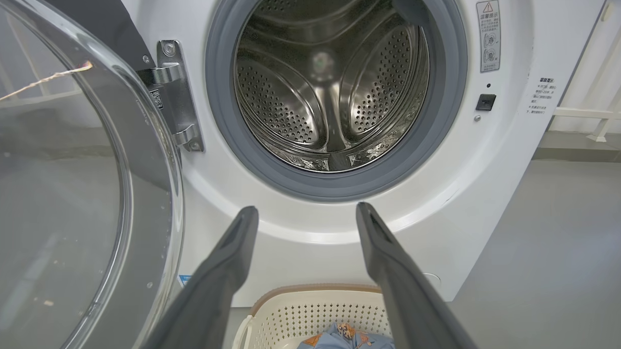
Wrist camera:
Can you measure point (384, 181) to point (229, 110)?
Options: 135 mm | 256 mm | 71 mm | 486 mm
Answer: 256 mm
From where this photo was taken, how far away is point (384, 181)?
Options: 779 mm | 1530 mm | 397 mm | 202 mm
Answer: 397 mm
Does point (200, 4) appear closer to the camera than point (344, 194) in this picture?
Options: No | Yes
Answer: Yes
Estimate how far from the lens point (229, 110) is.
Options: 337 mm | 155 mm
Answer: 337 mm
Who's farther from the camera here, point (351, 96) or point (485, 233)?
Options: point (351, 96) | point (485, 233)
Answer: point (351, 96)
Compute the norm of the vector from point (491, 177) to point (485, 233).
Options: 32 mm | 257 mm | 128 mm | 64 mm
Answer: 128 mm
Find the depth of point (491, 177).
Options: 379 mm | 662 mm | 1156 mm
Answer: 379 mm
